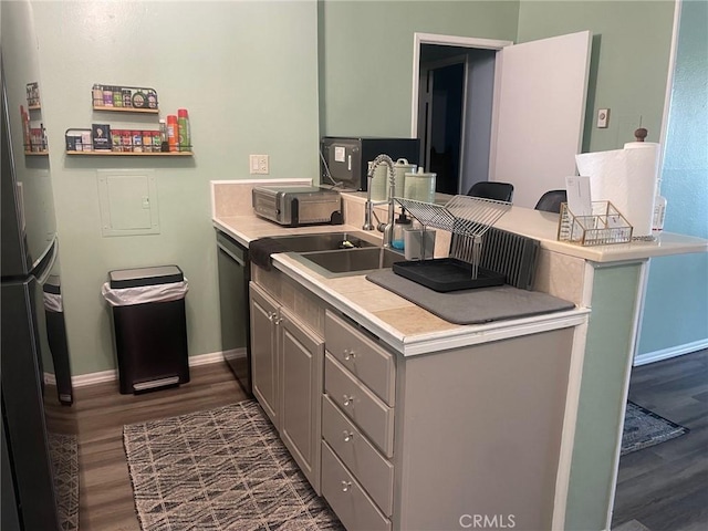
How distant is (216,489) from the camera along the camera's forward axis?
7.08 feet

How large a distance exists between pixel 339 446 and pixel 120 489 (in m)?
1.00

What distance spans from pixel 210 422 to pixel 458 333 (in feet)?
5.46

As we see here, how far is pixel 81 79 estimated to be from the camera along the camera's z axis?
2.73 metres

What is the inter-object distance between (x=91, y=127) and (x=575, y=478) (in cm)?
266

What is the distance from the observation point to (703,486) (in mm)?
2227

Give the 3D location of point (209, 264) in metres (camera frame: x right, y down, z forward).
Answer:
(-0.85, 0.00, 3.26)

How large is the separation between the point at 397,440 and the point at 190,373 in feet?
6.79

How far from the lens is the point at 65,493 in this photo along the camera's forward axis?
170 centimetres

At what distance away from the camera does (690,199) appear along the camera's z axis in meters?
3.37

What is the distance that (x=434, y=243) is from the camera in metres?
2.05

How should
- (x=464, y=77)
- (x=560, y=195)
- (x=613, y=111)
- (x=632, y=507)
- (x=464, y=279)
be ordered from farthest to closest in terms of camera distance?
1. (x=464, y=77)
2. (x=613, y=111)
3. (x=560, y=195)
4. (x=632, y=507)
5. (x=464, y=279)

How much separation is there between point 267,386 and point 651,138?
103 inches

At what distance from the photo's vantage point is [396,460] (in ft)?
4.80

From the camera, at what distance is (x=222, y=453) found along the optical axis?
240cm

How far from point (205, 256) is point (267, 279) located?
3.16 feet

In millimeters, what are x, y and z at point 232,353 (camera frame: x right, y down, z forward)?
(-688, 500, 3131)

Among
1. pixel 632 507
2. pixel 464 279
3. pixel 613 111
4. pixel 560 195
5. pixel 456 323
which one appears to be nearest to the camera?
pixel 456 323

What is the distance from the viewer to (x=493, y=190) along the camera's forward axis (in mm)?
3363

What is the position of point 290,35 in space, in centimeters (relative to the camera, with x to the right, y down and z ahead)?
(-36, -131, 314)

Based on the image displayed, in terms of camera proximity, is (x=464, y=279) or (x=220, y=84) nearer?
(x=464, y=279)

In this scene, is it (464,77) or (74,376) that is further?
(464,77)

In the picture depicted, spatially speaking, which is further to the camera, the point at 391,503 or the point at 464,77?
the point at 464,77
